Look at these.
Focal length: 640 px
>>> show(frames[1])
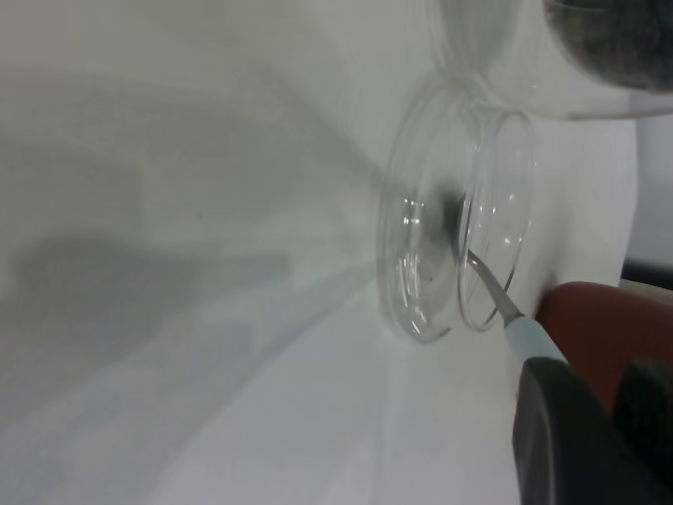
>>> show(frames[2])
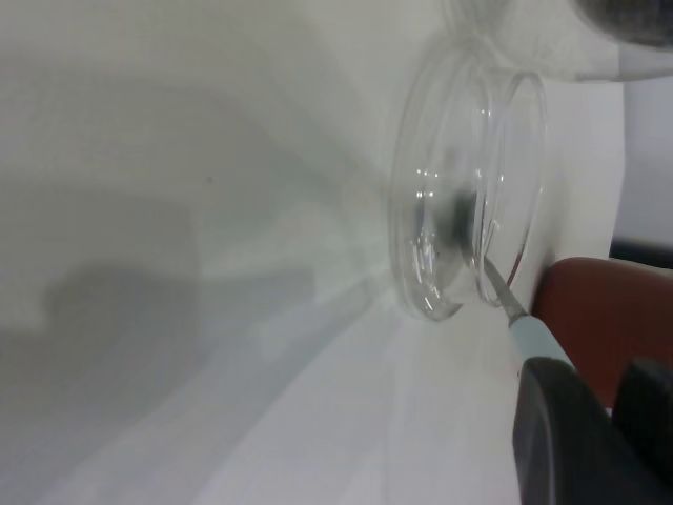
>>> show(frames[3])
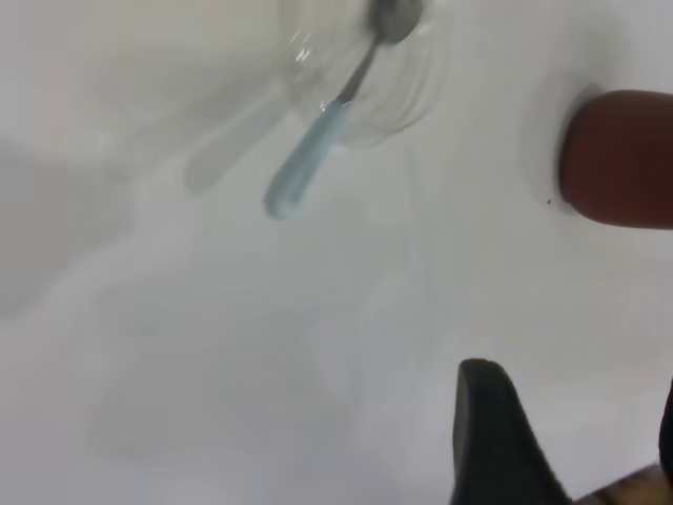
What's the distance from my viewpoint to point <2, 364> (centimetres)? Looks like 21.4 cm.
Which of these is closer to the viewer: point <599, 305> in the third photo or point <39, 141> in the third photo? The nearer one is point <39, 141> in the third photo.
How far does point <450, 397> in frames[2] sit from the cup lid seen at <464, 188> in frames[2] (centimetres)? About 8.8 cm apart.
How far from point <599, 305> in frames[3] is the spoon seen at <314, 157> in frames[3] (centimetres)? They're about 36.4 cm apart.
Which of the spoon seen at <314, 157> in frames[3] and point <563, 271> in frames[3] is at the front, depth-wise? The spoon seen at <314, 157> in frames[3] is the nearer one.
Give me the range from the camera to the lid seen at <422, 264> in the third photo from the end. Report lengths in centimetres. Its depth is about 21.8 cm.
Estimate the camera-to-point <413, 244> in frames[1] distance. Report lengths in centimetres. It's roughly 20.8 cm from the lens.
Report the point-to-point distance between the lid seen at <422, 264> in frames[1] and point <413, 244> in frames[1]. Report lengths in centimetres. They're about 1.3 cm apart.
